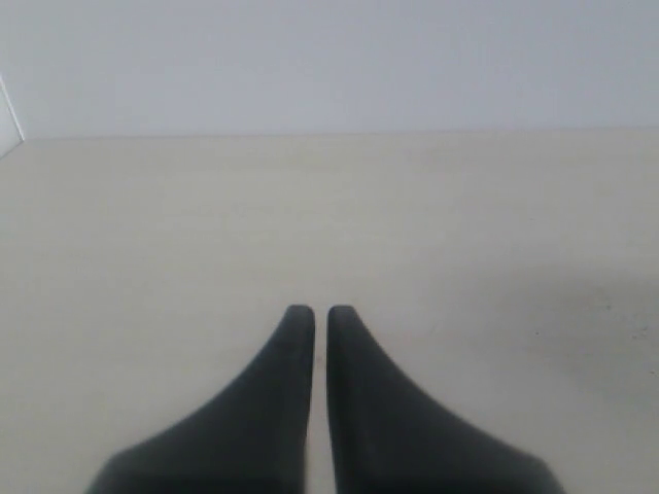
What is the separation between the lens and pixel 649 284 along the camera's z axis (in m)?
0.405

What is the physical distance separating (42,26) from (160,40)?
140mm

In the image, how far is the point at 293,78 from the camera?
64.1 cm

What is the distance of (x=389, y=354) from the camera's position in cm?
35.5

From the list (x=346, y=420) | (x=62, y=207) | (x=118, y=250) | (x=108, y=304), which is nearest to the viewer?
(x=346, y=420)

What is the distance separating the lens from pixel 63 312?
0.409 metres

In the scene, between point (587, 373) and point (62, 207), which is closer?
point (587, 373)

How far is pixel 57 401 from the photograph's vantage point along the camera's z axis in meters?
0.336

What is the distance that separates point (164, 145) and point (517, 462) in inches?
26.63

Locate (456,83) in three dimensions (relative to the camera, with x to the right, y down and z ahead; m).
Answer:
(0.162, -0.176, 0.638)

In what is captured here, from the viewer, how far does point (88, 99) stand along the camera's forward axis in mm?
667

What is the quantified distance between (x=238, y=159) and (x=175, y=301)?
263mm

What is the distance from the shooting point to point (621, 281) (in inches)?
16.13

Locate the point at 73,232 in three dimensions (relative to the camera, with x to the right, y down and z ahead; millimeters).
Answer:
(-253, 8, 509)

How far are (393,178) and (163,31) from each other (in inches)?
12.97

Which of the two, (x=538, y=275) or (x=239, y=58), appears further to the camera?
(x=239, y=58)

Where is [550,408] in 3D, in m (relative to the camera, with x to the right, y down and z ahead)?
(0.137, 0.113, 0.315)

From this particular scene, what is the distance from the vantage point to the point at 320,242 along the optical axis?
0.474m

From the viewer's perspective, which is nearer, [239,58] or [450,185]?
[450,185]

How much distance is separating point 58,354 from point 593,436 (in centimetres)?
35.8

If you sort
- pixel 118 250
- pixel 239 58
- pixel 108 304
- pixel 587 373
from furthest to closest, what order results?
pixel 239 58
pixel 118 250
pixel 108 304
pixel 587 373

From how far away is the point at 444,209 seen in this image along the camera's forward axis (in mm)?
513

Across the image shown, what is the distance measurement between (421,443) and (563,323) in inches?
13.92
